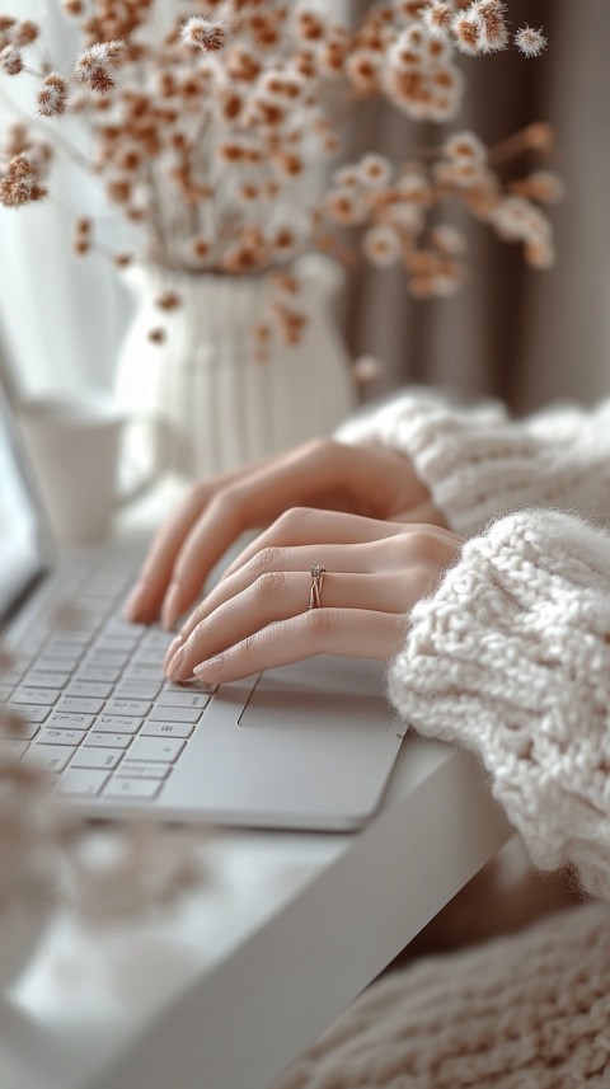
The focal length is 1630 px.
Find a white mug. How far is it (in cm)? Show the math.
Location: (81, 460)
Opposite edges: (67, 394), (99, 540)
Apparent size = √((99 - 67)² + (540 - 394)²) = 149 px
Actual size ≈ 9.7 cm
Distance = focal length × actual size / apparent size = 1630 × 9.7 / 149 = 106.1 cm
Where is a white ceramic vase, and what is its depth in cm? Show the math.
Location: (226, 367)
Opposite edges: (117, 372), (348, 362)
Apparent size = √((348 - 117)² + (372 - 362)²) = 231 px
Actual size ≈ 15.5 cm
Distance = focal length × actual size / apparent size = 1630 × 15.5 / 231 = 109.4 cm
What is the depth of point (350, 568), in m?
0.826
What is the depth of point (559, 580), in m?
0.765
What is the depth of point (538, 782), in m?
0.722
